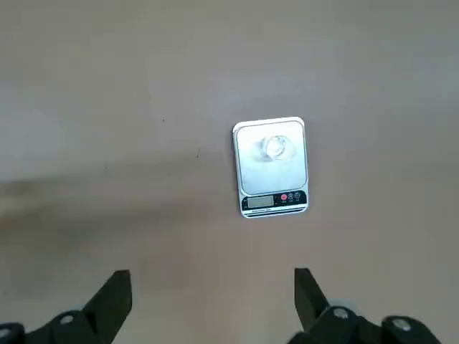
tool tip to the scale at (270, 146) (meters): 0.42
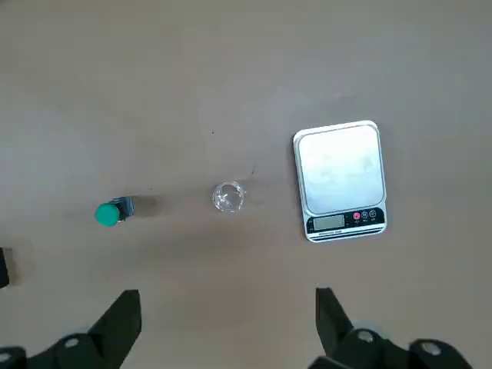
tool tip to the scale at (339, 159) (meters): 0.40
